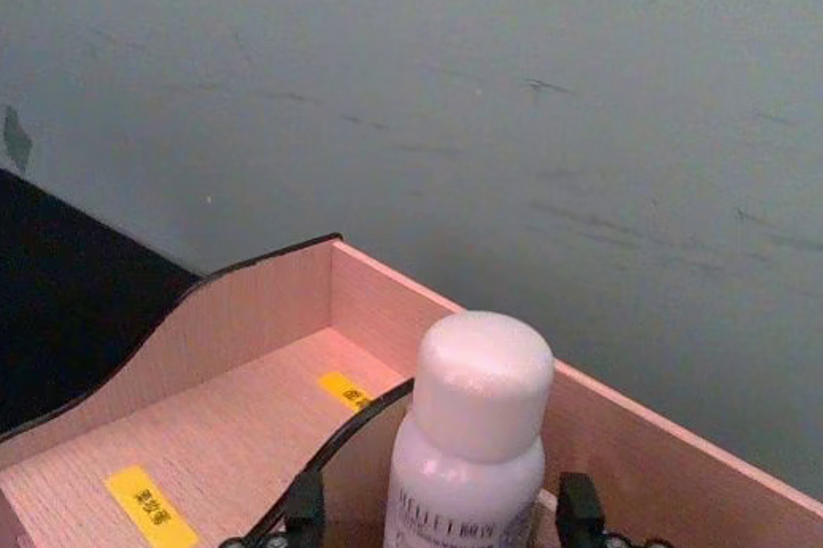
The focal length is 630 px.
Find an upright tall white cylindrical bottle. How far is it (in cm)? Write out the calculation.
Pixel: (466, 463)
Opposite edges: (391, 458), (542, 474)
Span in pixels = sqrt((542 - 391)^2 + (474 - 458)^2) = 152 px
True span: about 4.2 cm
Depth = focal length * true span / span in pixels = 630 * 4.2 / 152 = 17.4 cm
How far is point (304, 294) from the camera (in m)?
0.330
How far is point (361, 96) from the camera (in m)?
0.375
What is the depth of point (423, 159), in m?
0.366
